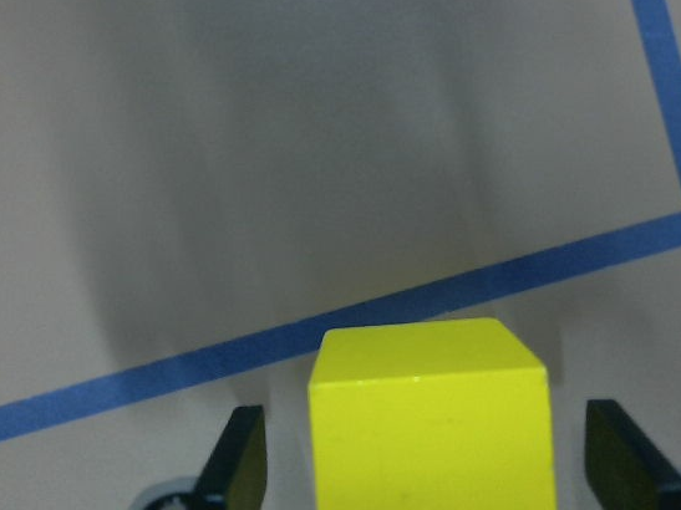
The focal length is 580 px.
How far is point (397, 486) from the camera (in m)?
0.12
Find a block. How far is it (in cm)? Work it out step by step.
Pixel: (431, 416)
Endpoints: (311, 424), (549, 412)
Size in pixels = sqrt((549 - 311)^2 + (424 - 412)^2) = 238 px
True size: about 4.9 cm
Distance from the camera = focal length * true size / size in pixels = 580 * 4.9 / 238 = 11.9 cm
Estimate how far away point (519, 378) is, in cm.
11.9
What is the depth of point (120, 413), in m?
0.17
